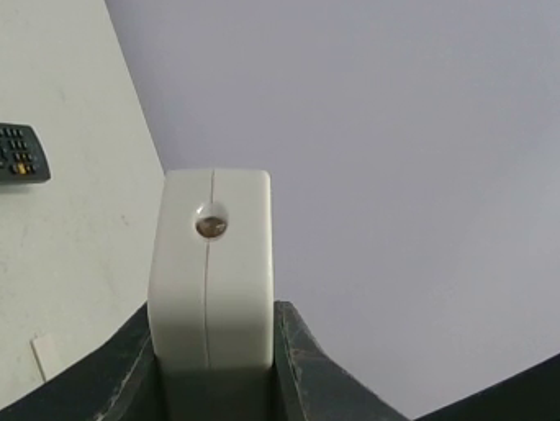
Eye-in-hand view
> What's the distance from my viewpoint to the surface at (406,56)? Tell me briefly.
837 mm, roughly.
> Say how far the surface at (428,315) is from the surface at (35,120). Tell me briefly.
Roughly 518 mm in a straight line.
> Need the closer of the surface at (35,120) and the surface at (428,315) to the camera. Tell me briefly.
The surface at (35,120) is the nearer one.
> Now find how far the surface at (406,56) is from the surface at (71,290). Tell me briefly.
528 mm
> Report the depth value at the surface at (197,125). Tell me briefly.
Estimated at 889 mm.
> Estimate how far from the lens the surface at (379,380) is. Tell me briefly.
Roughly 820 mm.
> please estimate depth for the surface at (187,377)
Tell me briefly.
I'd say 102 mm.
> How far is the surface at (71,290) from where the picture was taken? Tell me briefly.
It's roughly 521 mm from the lens.
